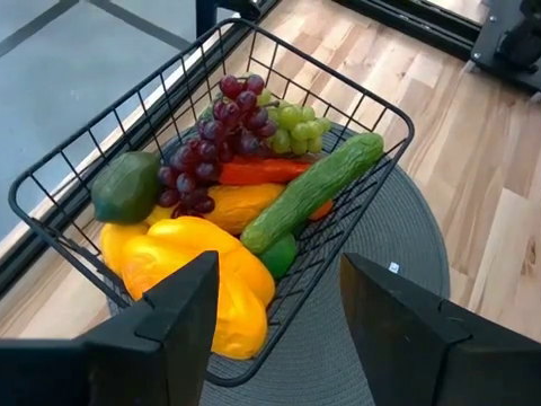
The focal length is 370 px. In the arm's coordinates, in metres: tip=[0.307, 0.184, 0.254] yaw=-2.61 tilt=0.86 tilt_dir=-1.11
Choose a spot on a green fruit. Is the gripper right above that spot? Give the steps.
Green fruit: pixel (126, 185)
Where the gripper would land: (251, 343)
Gap right in the picture ≈ -0.107 m
Gap up in the picture ≈ 0.135 m
Picture right, in the arm's axes = (cos(yaw), sin(yaw)) = (cos(-2.61), sin(-2.61)) = (-0.862, -0.507)
Picture up, in the arm's axes = (-sin(yaw), cos(yaw)) = (0.507, -0.862)
Move = gap right × picture right + gap up × picture up = -0.107 × (-0.862, -0.507) + 0.135 × (0.507, -0.862) = (0.161, -0.062) m
Target = tip + move = (0.307, 0.184) + (0.161, -0.062) = (0.468, 0.122) m
Distance to move = √(0.161² + (-0.062)²) = 0.173 m
Lined up (within 0.02 m)? 0.173 ≥ 0.02, so no
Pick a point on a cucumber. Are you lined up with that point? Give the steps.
Cucumber: pixel (331, 174)
Where the gripper would land: (251, 343)
Gap right in the picture ≈ 0.074 m
Gap up in the picture ≈ 0.148 m
Picture right, in the arm's axes = (cos(yaw), sin(yaw)) = (cos(-2.61), sin(-2.61)) = (-0.862, -0.507)
Picture up, in the arm's axes = (-sin(yaw), cos(yaw)) = (0.507, -0.862)
Move = gap right × picture right + gap up × picture up = 0.074 × (-0.862, -0.507) + 0.148 × (0.507, -0.862) = (0.011, -0.165) m
Target = tip + move = (0.307, 0.184) + (0.011, -0.165) = (0.318, 0.019) m
Distance to move = √(0.011² + (-0.165)²) = 0.165 m
Lined up (within 0.02 m)? 0.165 ≥ 0.02, so no
